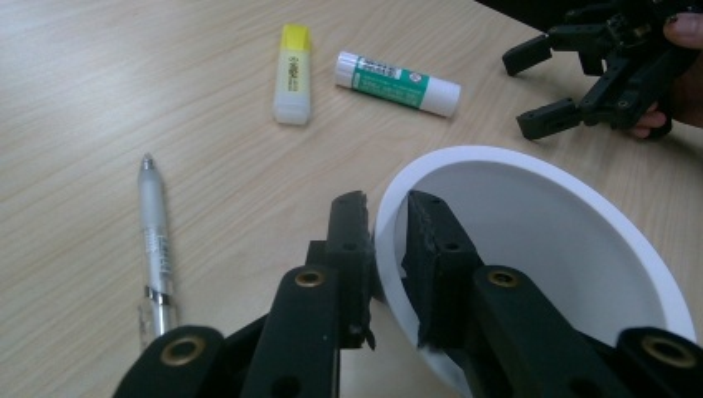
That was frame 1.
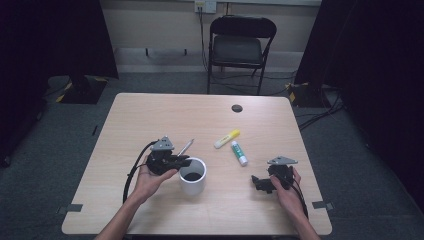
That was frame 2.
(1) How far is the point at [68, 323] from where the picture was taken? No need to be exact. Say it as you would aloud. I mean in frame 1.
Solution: One hundred fifty-four millimetres
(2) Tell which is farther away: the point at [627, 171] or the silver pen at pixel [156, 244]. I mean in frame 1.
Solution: The point at [627, 171]
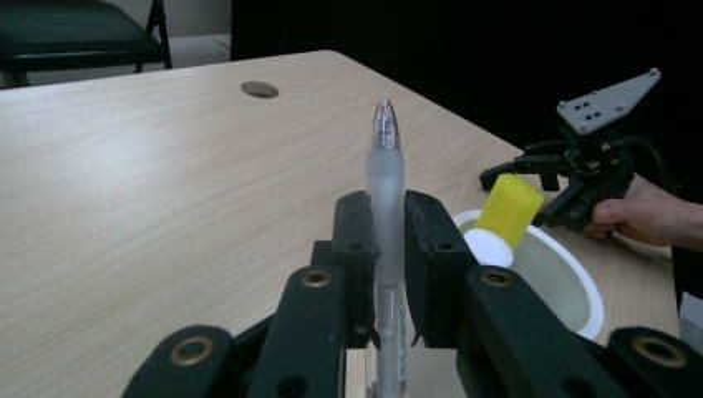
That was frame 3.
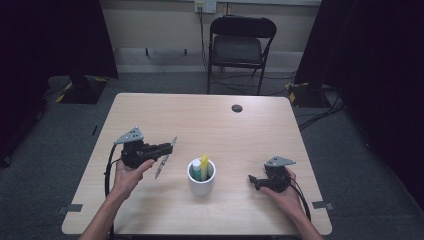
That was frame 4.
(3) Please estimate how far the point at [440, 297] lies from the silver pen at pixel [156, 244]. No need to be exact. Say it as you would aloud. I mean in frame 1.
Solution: One hundred forty-eight millimetres
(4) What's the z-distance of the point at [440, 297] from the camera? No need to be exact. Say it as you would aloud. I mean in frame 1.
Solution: Seventy-eight millimetres
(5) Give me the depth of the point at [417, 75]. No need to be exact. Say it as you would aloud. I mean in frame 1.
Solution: Two hundred seventy-six millimetres
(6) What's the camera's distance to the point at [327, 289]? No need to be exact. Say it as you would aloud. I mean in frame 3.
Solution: Sixty-eight millimetres
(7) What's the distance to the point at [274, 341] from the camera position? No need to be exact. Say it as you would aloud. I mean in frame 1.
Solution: Fifty-six millimetres
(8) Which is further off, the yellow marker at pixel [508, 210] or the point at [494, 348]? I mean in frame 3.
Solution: The yellow marker at pixel [508, 210]
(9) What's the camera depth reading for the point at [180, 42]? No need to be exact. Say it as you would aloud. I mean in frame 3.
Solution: One thousand six hundred thirteen millimetres
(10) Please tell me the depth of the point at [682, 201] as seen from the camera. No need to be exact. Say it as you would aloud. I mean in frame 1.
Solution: Two hundred seventy-nine millimetres
